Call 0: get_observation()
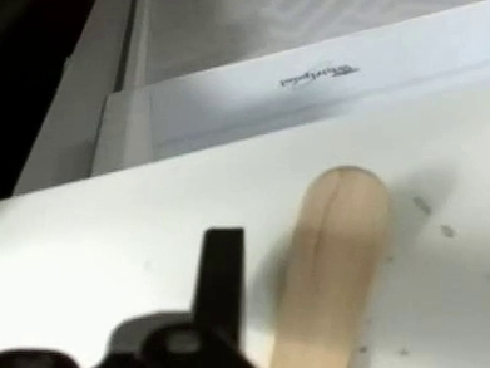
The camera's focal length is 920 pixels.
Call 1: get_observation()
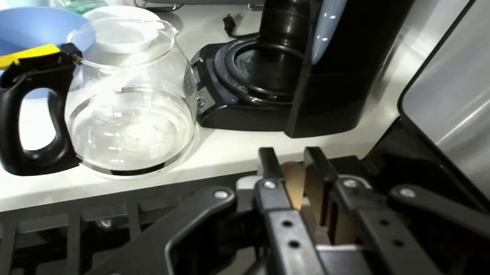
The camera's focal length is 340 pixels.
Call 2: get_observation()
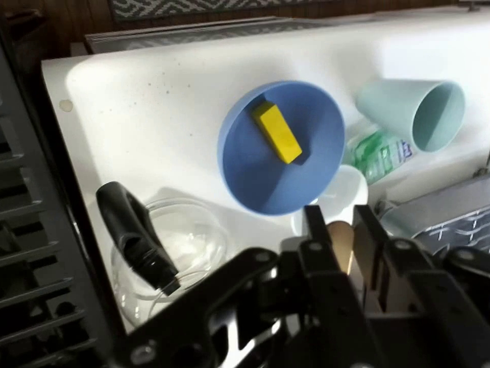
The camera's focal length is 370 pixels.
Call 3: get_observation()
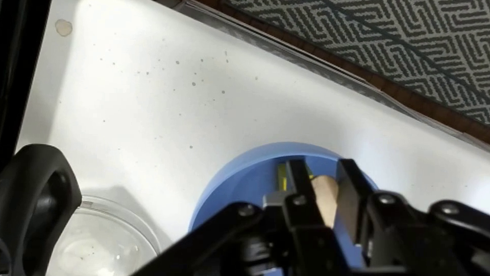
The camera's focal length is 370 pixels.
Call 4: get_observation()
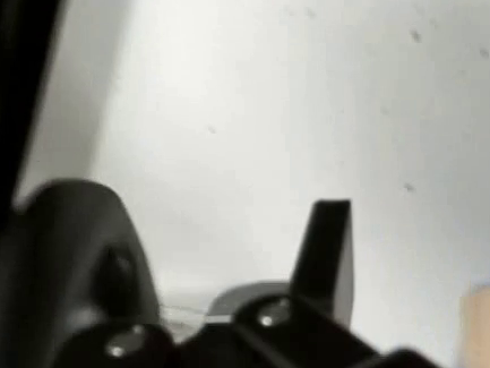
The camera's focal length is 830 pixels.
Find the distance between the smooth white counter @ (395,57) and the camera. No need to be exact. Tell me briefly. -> 29cm from the camera.
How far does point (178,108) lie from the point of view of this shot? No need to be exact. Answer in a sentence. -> Point (178,108) sits about 32cm away.
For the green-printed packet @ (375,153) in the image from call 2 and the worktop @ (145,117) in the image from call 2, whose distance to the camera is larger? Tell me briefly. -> Probably the green-printed packet.
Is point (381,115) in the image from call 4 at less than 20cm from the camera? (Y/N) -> N
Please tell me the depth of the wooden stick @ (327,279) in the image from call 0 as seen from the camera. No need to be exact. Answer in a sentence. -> I'd say 17cm.
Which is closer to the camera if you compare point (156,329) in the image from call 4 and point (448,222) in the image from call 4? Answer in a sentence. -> It's point (156,329) in the image from call 4.
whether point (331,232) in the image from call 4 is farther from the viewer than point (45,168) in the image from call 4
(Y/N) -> N
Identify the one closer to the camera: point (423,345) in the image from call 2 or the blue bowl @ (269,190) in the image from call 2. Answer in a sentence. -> I'd say point (423,345) in the image from call 2.
